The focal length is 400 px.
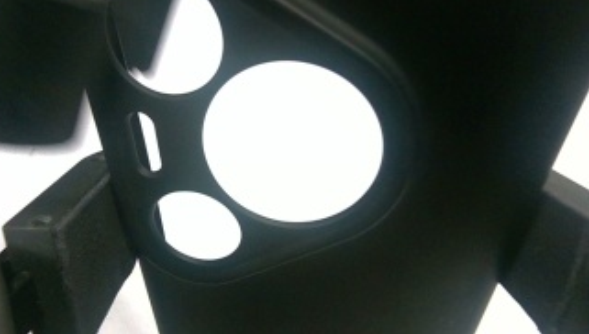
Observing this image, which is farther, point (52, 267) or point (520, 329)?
point (520, 329)

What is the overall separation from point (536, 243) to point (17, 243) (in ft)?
0.31

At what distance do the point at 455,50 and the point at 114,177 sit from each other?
6.5cm

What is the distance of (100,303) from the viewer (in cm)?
7.7

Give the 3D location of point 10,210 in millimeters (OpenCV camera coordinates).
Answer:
(-193, 29, 258)

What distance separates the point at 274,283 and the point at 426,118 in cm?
4.5

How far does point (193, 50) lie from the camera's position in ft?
1.15

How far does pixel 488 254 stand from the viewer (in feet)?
0.27

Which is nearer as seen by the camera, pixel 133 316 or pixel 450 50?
pixel 450 50

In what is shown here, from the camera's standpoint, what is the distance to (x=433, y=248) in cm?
7.9

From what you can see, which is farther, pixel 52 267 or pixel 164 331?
pixel 164 331

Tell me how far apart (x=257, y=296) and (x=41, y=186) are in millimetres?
248

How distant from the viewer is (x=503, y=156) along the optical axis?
0.236 ft

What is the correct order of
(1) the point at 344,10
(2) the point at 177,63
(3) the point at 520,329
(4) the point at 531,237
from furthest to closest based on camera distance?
(2) the point at 177,63 → (3) the point at 520,329 → (4) the point at 531,237 → (1) the point at 344,10

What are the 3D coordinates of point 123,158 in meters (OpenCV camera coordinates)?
(-0.033, -0.002, 0.076)

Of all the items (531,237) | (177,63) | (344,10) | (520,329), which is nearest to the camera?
(344,10)

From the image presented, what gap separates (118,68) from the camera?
0.07 metres

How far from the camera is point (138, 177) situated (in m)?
0.08

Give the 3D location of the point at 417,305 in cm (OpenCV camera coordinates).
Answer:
(2.6, 2.9, 8.5)

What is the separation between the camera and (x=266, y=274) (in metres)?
0.08

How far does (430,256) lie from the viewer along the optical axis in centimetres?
7.9

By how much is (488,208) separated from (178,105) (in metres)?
0.06

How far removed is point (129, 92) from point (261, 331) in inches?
2.36
